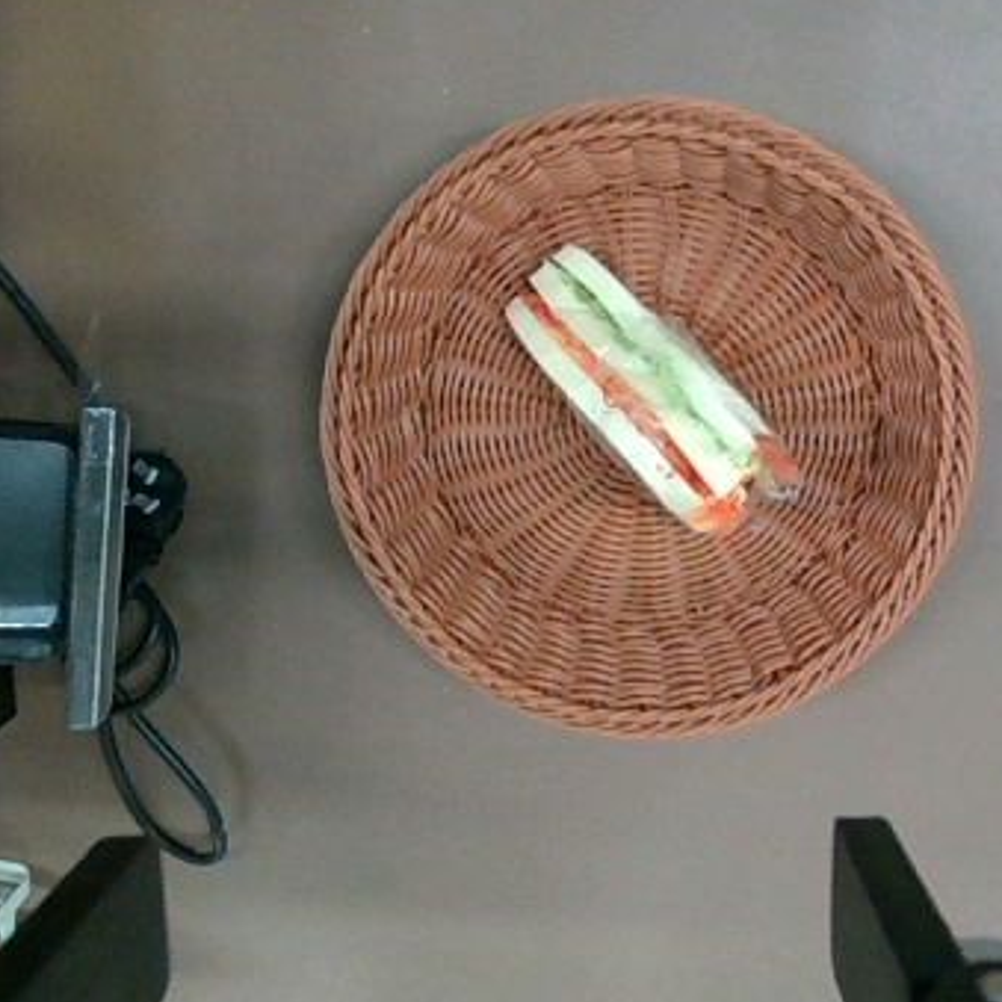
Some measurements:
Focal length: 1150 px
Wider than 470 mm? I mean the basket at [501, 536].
no
